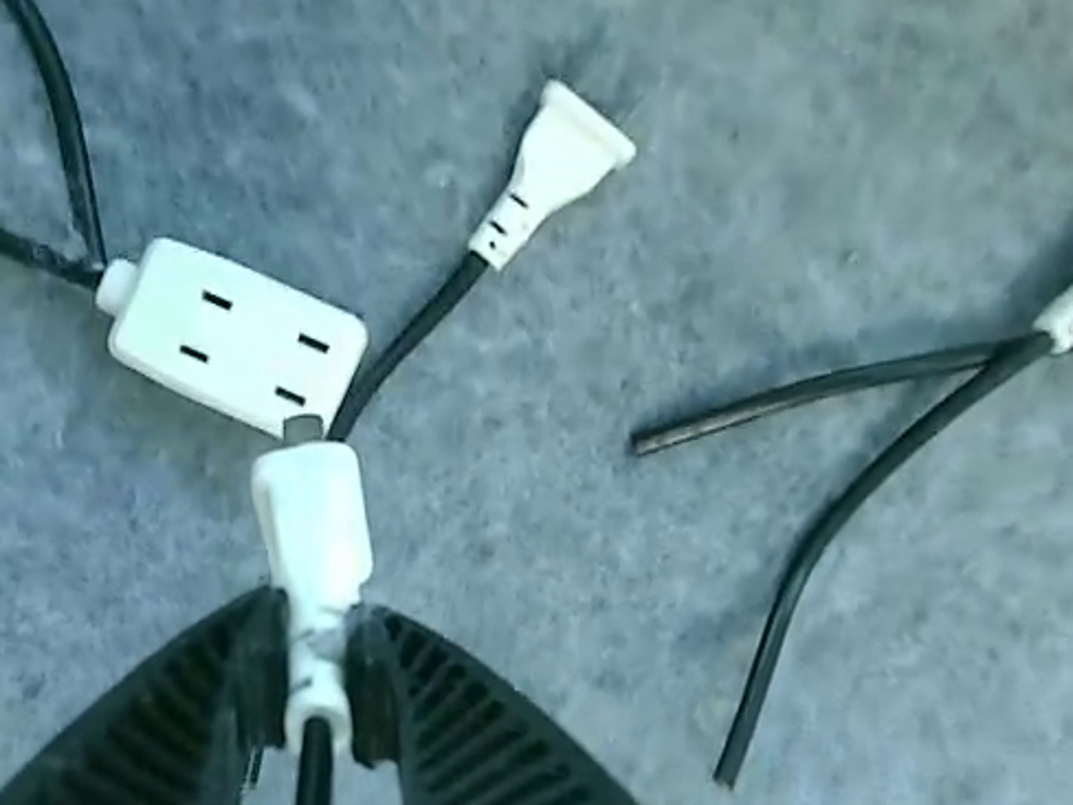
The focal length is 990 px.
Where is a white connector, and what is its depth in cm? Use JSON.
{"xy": [572, 146], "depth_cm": 21.1}
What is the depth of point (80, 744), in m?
0.097
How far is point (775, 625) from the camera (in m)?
0.227
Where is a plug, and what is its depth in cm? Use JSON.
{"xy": [234, 339], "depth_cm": 20.8}
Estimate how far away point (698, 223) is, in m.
0.222
